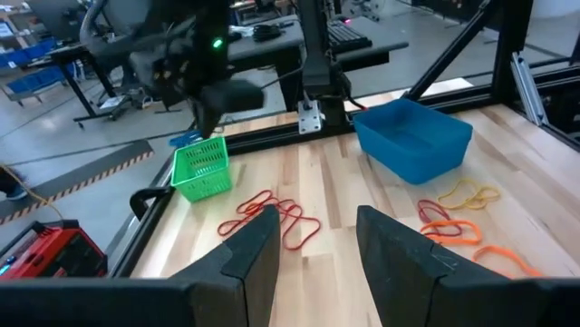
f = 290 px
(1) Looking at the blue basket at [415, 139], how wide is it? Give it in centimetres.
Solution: Around 20.4 cm across.
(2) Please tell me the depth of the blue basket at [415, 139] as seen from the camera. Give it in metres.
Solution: The blue basket at [415, 139] sits about 0.581 m away.
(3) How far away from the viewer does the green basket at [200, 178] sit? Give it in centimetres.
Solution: About 54.5 cm.
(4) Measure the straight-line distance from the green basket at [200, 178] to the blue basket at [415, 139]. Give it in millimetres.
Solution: They're about 423 mm apart.
